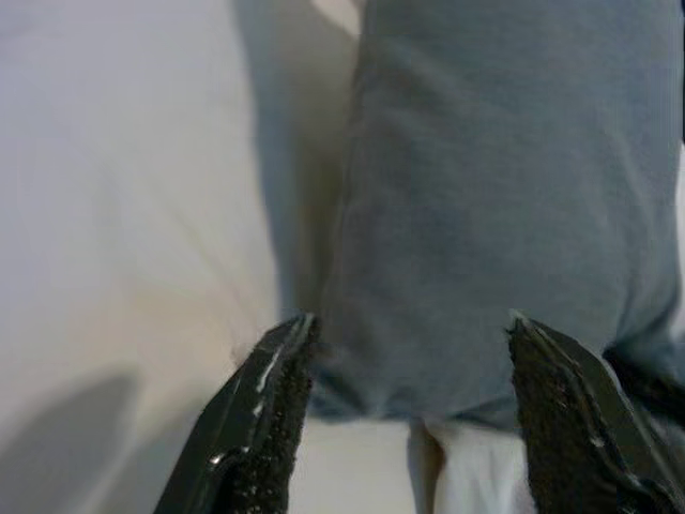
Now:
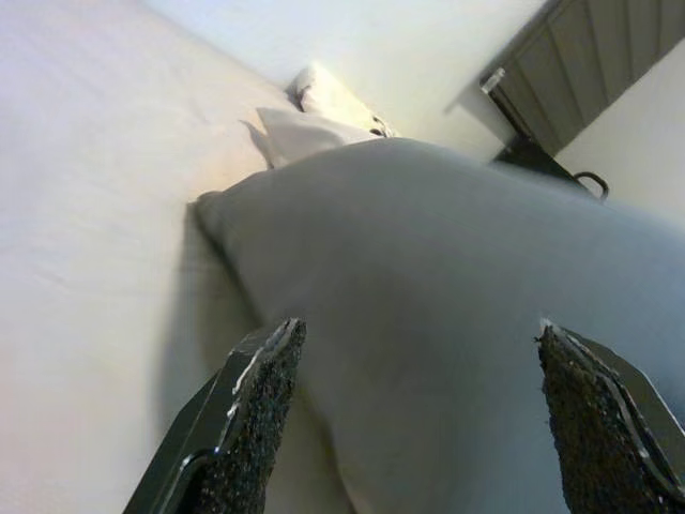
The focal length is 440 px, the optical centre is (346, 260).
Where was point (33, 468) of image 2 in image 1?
[22, 301]
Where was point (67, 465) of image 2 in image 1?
[69, 304]
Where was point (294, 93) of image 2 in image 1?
out of view
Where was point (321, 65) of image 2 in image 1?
out of view
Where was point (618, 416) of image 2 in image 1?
on the gripper
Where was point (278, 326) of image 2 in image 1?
on the gripper
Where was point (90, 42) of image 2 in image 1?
out of view
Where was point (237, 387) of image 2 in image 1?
on the gripper
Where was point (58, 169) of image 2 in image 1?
out of view
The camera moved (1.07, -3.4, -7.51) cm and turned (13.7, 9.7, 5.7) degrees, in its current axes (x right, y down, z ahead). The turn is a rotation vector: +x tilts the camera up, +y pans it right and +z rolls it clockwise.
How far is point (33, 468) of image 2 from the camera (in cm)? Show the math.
Match in image 1: (22, 301)
Lens distortion: small
Without the rotation = (22, 301) rotated by (-13.7, -9.7, -5.7) degrees = (-127, 474)
Parallax in x = -127 - 33 = -160 px
Pixels from centre = -127 - 346 = -473 px
Depth = (focal length * move right - pixels from centre * move ahead) / parallax = (440 * 1.07 - (-473) * (-7.51)) / (-160) = (470.8 - 3552.23) / (-160) = -3081.43 / (-160) = 19.3 cm
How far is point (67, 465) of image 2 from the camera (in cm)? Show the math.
Match in image 1: (69, 304)
Lens distortion: small
Without the rotation = (69, 304) rotated by (-13.7, -9.7, -5.7) degrees = (-61, 468)
Parallax in x = -61 - 67 = -128 px
Pixels from centre = -61 - 346 = -407 px
Depth = (focal length * move right - pixels from centre * move ahead) / parallax = (440 * 1.07 - (-407) * (-7.51)) / (-128) = (470.8 - 3056.57) / (-128) = -2585.77 / (-128) = 20.2 cm
